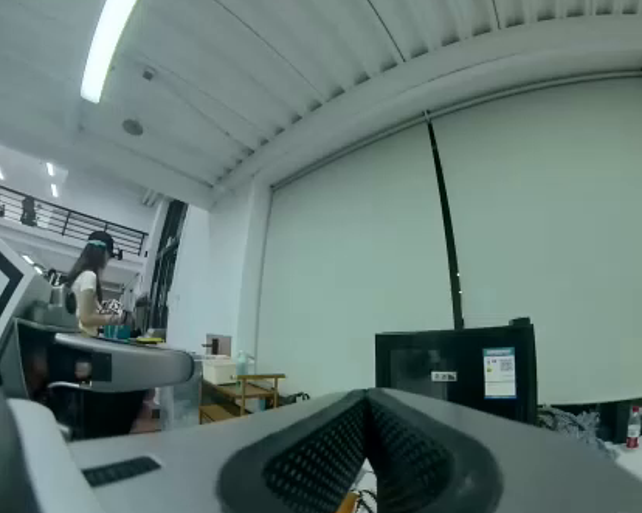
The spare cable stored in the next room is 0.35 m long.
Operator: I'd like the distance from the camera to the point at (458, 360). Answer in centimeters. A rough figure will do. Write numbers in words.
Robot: forty-three centimetres
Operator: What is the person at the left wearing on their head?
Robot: a dark cap
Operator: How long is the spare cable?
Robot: 0.35 m
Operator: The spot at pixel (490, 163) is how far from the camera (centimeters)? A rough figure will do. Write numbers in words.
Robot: one hundred twelve centimetres
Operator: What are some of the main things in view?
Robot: gripper fingers, a person, robot equipment, a black box-shaped appliance, blinds, a wooden stand, a bottle, ceiling lights
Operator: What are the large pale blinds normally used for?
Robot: blocking light from windows
